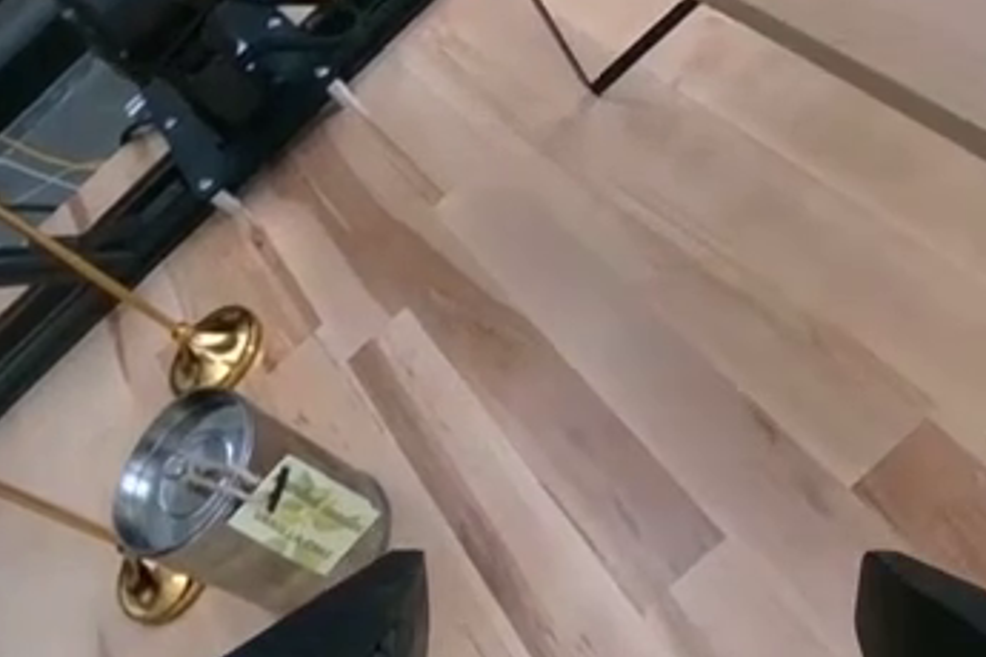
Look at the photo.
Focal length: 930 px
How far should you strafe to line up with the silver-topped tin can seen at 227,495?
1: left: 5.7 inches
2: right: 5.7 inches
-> 1
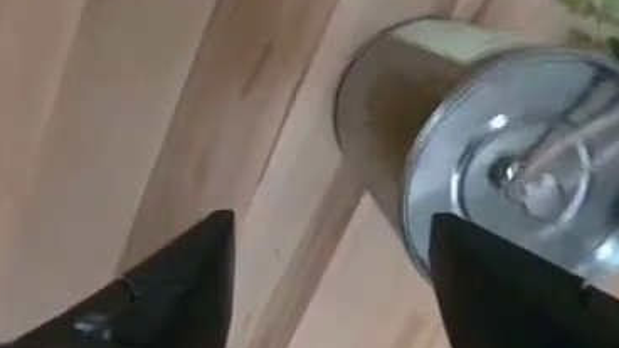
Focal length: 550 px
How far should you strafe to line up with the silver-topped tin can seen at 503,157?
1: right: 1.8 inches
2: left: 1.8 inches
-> 1
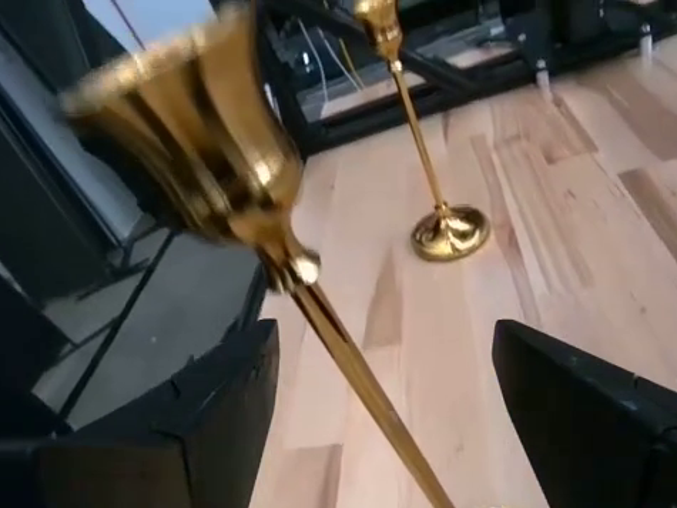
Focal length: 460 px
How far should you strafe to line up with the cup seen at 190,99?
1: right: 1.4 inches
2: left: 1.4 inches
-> 2
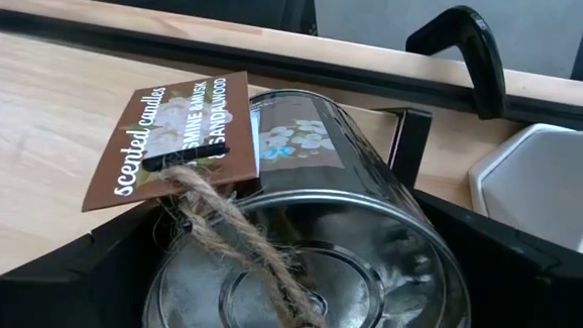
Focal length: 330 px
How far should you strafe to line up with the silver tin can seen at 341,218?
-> Right: 0.2 inches
